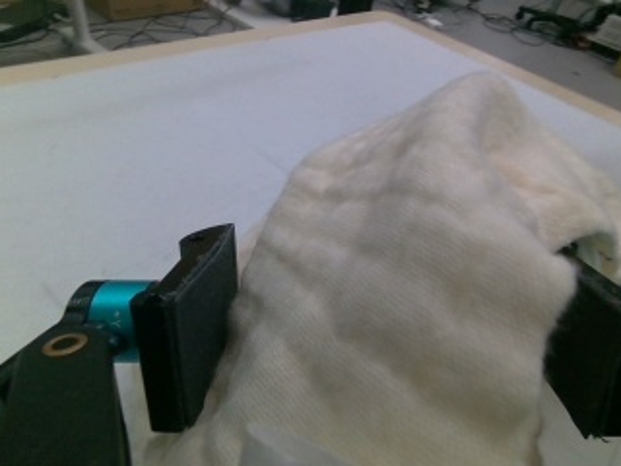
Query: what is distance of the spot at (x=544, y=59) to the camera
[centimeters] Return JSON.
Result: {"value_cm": 256.9}
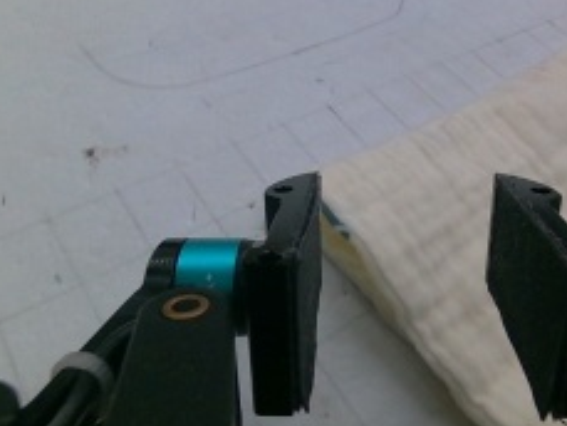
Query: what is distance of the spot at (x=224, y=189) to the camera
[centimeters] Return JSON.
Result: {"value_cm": 16.8}
